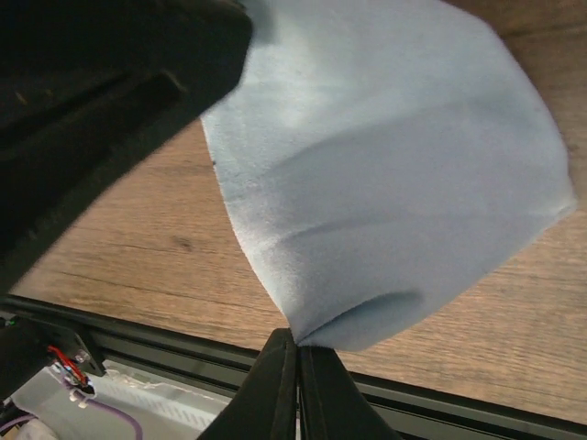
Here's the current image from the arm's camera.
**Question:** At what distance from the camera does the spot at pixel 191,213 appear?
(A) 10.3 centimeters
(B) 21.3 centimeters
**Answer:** (B) 21.3 centimeters

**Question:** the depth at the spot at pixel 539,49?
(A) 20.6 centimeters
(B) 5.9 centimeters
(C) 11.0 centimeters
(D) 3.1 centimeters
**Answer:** (C) 11.0 centimeters

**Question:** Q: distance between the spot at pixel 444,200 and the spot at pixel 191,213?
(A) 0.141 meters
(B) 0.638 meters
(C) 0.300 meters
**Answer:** (A) 0.141 meters

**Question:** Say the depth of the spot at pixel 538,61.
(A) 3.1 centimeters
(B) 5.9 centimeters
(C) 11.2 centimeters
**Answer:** (C) 11.2 centimeters

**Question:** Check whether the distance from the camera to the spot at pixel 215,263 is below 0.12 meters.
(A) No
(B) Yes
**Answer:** (A) No

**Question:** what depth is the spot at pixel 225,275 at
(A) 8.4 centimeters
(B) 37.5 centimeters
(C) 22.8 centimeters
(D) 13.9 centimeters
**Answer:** (C) 22.8 centimeters

